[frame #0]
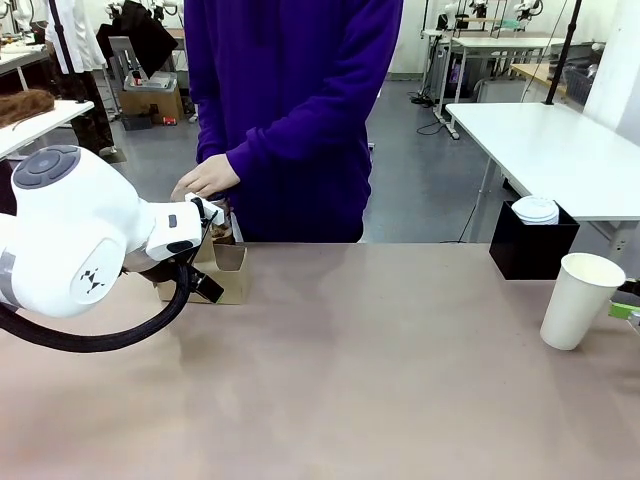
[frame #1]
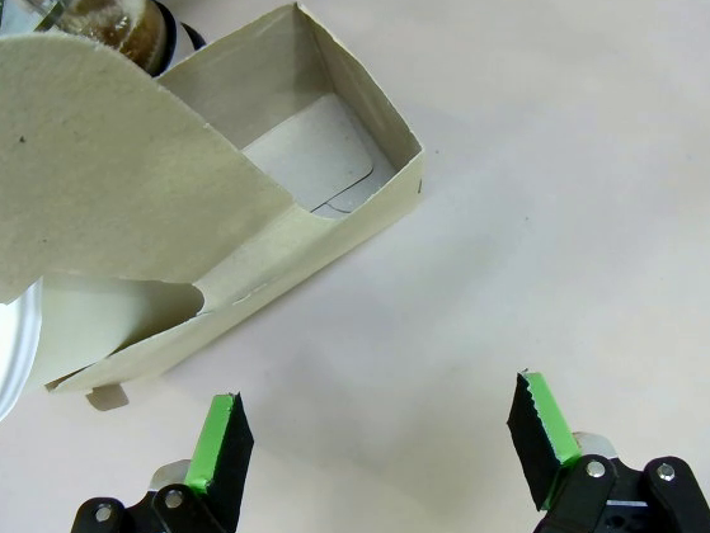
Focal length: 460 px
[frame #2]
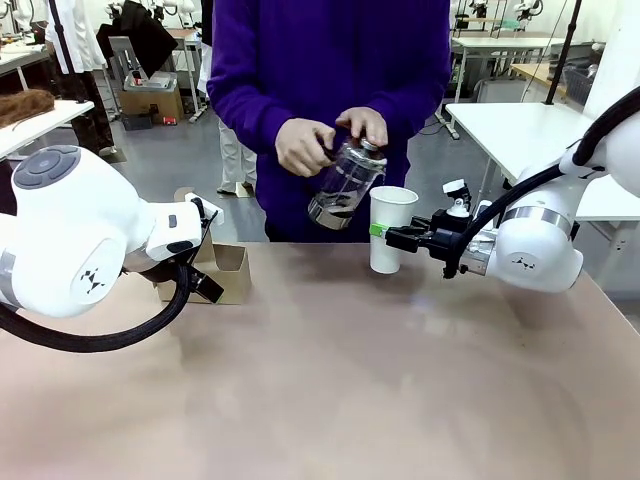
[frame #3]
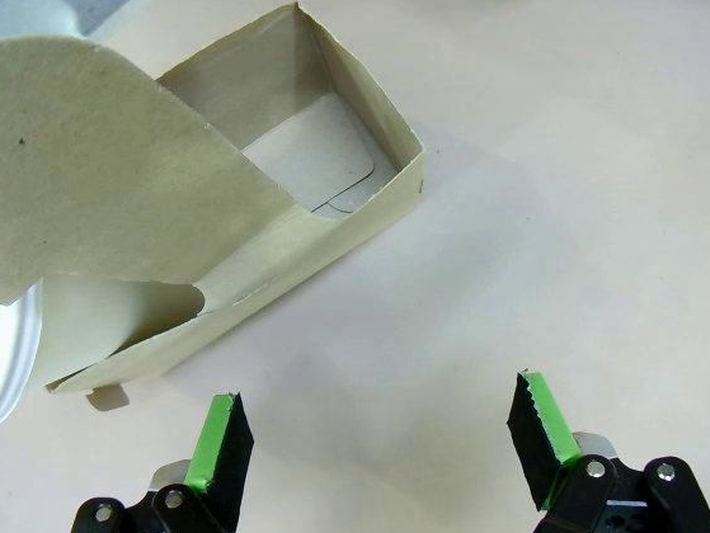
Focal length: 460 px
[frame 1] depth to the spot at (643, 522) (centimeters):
7.6
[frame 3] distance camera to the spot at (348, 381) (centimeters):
23.7
